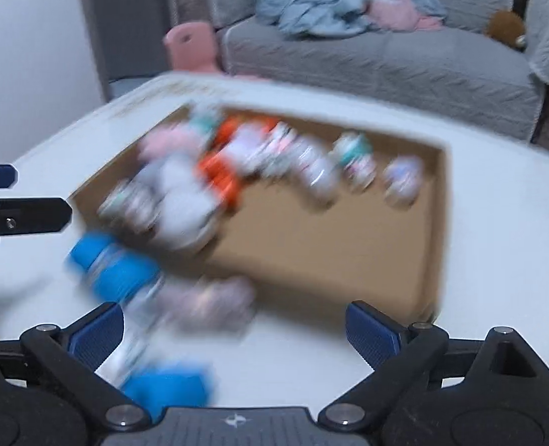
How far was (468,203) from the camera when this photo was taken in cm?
33.2

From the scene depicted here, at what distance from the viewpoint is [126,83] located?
177.5 cm

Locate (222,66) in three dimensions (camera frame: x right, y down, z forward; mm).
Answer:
(-166, -521, 1158)

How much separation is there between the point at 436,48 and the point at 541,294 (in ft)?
3.09

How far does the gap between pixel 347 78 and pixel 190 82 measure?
1.975ft

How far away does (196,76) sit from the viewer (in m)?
0.60

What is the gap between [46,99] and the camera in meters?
1.04

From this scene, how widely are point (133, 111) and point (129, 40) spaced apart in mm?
1482

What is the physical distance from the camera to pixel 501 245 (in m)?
0.29

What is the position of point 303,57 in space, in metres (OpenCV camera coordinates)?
(0.094, -0.491, 1.036)

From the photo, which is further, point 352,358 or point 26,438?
point 352,358

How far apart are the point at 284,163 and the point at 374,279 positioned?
134mm

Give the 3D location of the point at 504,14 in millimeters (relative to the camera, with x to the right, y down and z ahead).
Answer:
(829, -717, 973)

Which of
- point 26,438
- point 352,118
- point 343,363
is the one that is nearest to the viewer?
point 26,438

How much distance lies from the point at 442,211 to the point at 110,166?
28.2cm

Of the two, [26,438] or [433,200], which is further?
[433,200]

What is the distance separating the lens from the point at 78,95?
1162mm

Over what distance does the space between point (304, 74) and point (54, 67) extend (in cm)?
84.2

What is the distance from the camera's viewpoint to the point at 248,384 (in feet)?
0.71

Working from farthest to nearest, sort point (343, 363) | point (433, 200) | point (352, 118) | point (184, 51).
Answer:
point (184, 51) > point (352, 118) > point (433, 200) > point (343, 363)

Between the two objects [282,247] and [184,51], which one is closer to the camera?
[282,247]

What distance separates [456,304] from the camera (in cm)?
25.0

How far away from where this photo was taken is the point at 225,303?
0.23 metres
